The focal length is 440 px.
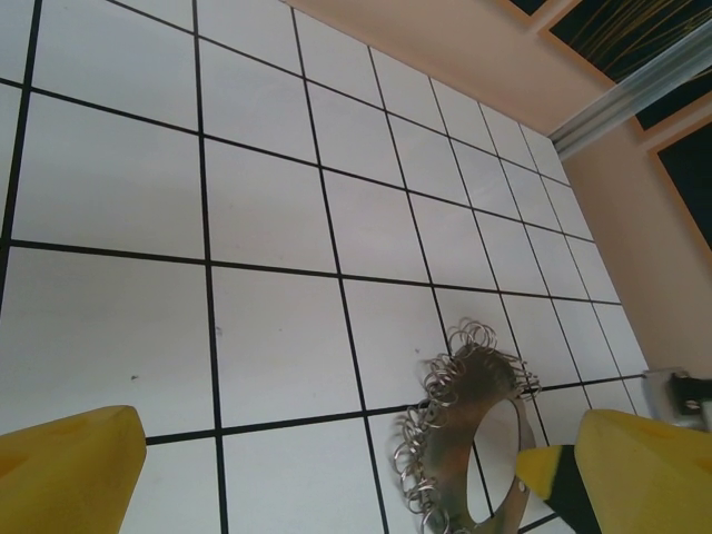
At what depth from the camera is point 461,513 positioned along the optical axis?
30.3 centimetres

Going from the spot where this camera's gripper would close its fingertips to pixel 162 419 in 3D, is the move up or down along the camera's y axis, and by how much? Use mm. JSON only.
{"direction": "down", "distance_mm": 42}

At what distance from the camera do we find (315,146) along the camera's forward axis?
0.377 m

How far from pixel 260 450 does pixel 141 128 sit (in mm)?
214

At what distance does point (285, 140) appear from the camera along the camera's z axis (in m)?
0.357

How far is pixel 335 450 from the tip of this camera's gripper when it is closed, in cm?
19.1

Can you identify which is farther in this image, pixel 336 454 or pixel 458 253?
pixel 458 253

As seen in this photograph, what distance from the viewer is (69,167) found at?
9.67 inches

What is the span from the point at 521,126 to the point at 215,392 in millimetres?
628

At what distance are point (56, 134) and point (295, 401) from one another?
20.8cm

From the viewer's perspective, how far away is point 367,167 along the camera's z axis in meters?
0.407

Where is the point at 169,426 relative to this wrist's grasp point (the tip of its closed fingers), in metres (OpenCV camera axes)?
(-0.094, 0.045, 0.127)

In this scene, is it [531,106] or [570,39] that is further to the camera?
[531,106]

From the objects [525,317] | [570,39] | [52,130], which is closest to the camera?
[52,130]

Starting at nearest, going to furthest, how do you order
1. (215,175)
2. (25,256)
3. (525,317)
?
(25,256), (215,175), (525,317)

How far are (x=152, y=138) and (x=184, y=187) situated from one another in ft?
0.127

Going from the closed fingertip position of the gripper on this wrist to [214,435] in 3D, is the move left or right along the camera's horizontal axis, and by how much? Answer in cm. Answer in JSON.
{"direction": "left", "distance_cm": 7.5}

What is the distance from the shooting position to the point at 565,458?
258mm

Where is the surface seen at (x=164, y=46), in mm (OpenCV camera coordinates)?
(-141, -165, 323)

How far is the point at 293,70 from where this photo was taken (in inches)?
15.80

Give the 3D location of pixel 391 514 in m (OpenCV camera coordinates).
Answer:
(0.023, 0.153, 0.273)

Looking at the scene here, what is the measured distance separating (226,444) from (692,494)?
21.5 centimetres

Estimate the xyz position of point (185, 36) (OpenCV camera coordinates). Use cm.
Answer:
(-13.1, -18.2, 34.0)

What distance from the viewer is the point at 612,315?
59.1 centimetres

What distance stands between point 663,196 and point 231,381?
2.329 feet

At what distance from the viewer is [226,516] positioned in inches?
8.61

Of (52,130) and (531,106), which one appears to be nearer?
(52,130)
